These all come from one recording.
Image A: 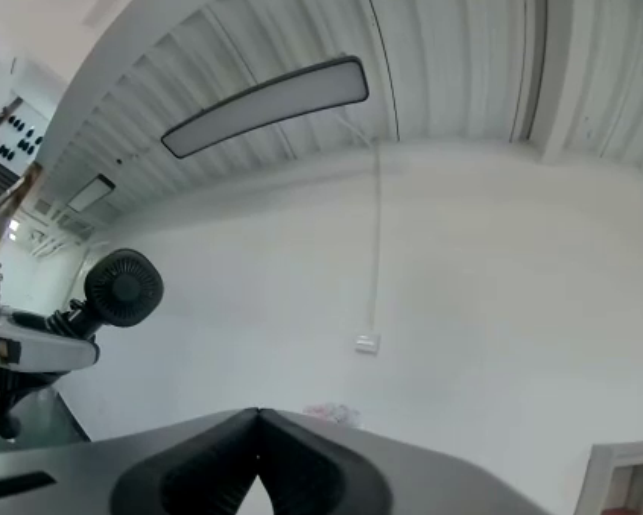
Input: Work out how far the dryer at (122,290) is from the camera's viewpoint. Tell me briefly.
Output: Close to 150 mm.
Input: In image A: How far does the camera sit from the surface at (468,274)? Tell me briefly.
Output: Close to 949 mm.
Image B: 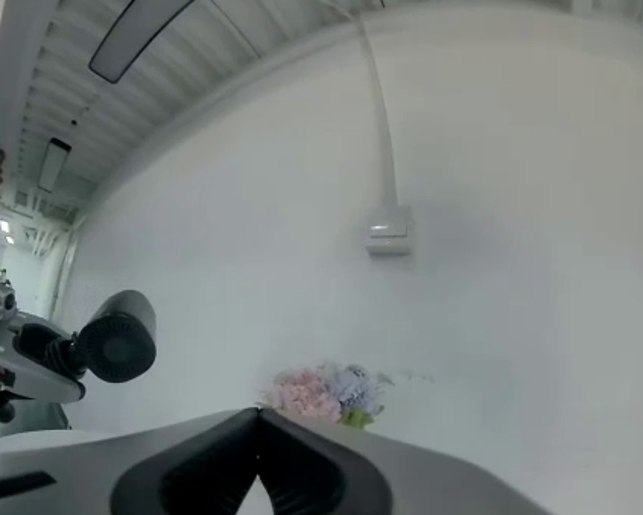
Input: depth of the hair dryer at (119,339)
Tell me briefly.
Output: 140 mm.
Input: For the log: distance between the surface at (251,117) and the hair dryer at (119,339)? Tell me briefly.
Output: The distance is about 1007 mm.
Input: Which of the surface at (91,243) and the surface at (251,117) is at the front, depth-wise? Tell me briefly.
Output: The surface at (251,117) is nearer.
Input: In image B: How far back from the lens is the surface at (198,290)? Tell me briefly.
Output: Approximately 645 mm.
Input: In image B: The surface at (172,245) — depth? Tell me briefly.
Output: The camera is 800 mm from the surface at (172,245).
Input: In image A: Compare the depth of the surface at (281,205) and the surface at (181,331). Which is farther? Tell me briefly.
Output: I think the surface at (281,205).
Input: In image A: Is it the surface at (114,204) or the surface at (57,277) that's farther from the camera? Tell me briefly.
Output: I'd go with the surface at (57,277).
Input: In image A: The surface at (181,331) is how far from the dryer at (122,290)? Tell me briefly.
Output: About 1320 mm, straight-line.
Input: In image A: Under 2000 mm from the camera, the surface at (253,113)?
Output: yes
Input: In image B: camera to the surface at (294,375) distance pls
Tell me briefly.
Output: Looks like 352 mm.
